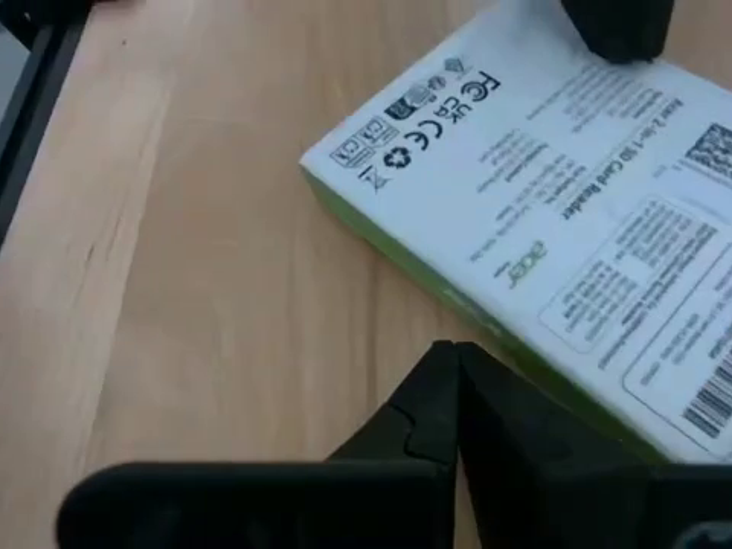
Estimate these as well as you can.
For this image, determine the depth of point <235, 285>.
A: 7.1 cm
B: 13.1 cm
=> B
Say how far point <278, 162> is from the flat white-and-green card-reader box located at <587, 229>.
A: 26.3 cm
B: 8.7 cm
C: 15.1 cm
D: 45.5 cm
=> B
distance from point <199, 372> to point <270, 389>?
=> 1.9 cm.
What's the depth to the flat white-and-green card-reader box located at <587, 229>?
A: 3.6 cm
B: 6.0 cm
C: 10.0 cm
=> C
